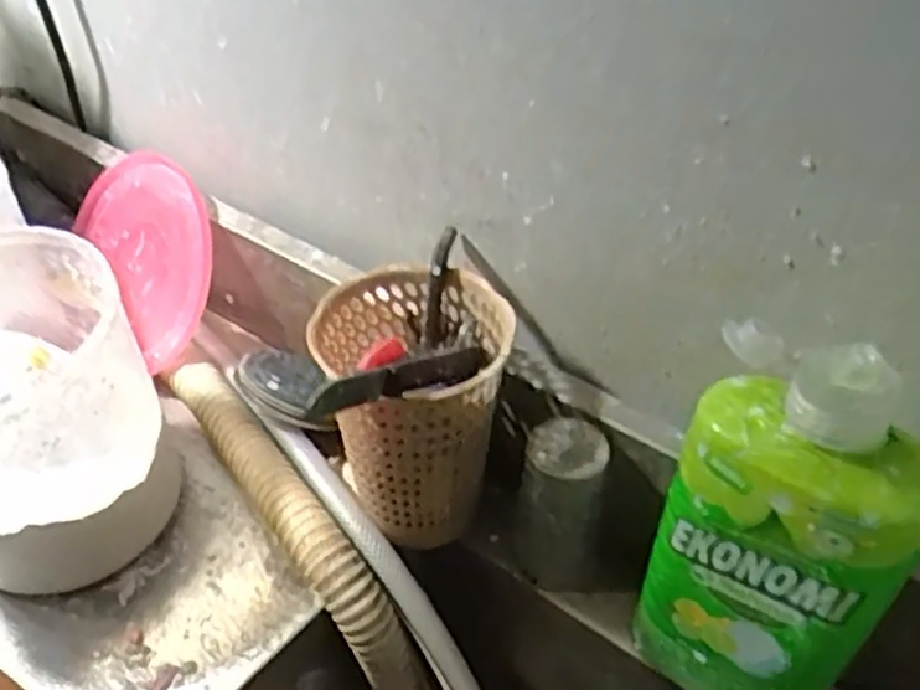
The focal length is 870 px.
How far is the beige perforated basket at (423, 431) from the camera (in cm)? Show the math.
Endpoints: (409, 266), (409, 549)
True size ≈ 16.0 cm
Apparent size = 549 - 266 = 283 px
Depth = focal length × true size / apparent size = 870 × 16.0 / 283 = 49.2 cm
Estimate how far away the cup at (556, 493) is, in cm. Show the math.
Endpoints: (573, 416), (545, 590)
True size ≈ 9.7 cm
Apparent size = √((573 - 545)² + (590 - 416)²) = 176 px
Depth = focal length × true size / apparent size = 870 × 9.7 / 176 = 47.9 cm
